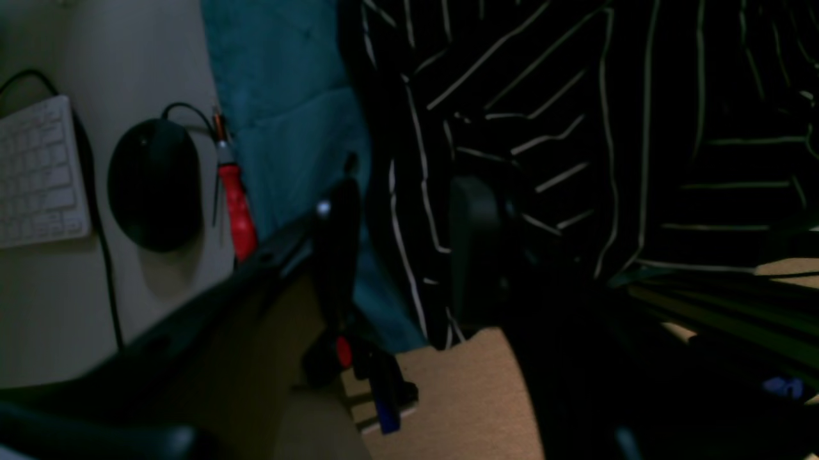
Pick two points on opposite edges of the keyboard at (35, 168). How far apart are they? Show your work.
True size ≈ 12.0 cm
Edges: (27, 108), (46, 242)
Apparent size = √((46 − 27)² + (242 − 108)²) = 135 px
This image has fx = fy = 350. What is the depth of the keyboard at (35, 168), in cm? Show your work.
Distance = focal length × true size / apparent size = 350 × 12.0 / 135 = 31.1 cm
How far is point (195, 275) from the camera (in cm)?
29.4
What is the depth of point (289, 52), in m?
0.278
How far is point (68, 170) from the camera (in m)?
0.296
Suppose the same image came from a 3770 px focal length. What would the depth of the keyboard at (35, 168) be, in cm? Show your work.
Distance = focal length × true size / apparent size = 3770 × 12.0 / 135 = 335.1 cm
